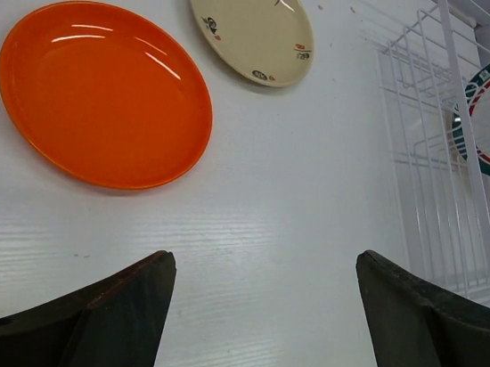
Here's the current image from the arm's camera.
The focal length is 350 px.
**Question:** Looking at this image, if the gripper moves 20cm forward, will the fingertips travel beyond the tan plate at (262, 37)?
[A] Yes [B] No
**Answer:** B

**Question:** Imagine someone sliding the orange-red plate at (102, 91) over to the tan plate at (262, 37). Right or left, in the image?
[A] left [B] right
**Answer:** B

